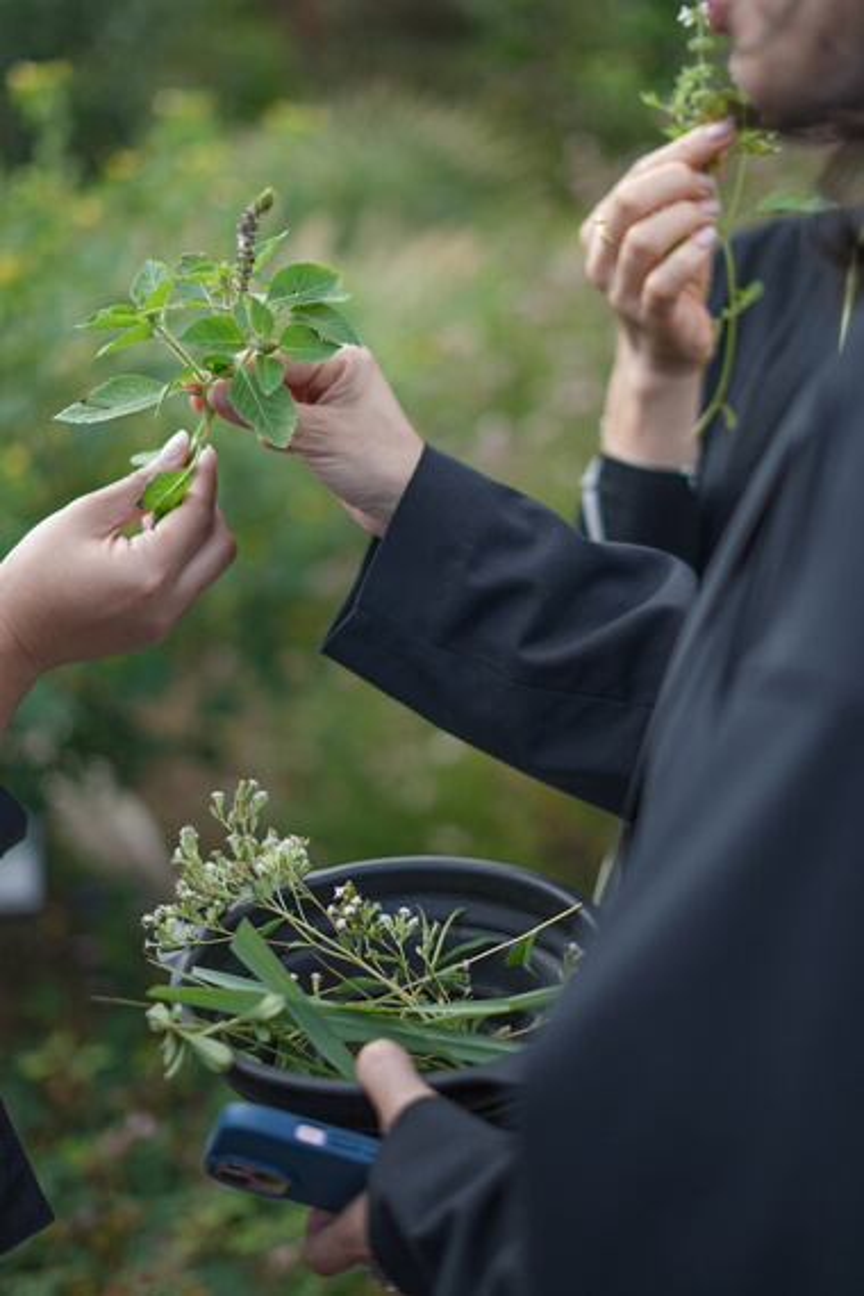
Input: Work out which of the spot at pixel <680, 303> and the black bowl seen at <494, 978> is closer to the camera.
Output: the black bowl seen at <494, 978>
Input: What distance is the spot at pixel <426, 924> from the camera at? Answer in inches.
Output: around 43.2 in
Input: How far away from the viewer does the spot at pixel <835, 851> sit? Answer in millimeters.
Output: around 781 mm
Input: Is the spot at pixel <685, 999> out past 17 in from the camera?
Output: yes
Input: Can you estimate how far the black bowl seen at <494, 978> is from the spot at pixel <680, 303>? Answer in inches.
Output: around 20.6 in
